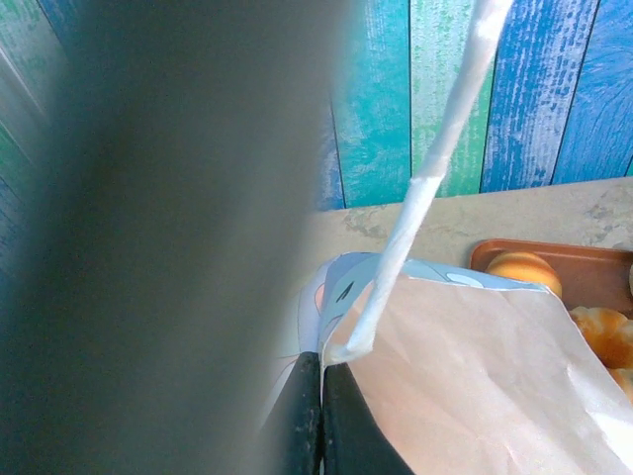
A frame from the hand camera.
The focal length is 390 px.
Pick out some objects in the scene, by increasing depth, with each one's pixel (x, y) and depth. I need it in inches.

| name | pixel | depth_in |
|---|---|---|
| golden bread roll | [609, 333] | 11.9 |
| golden bread roll | [519, 266] | 14.1 |
| brown tray | [589, 277] | 15.4 |

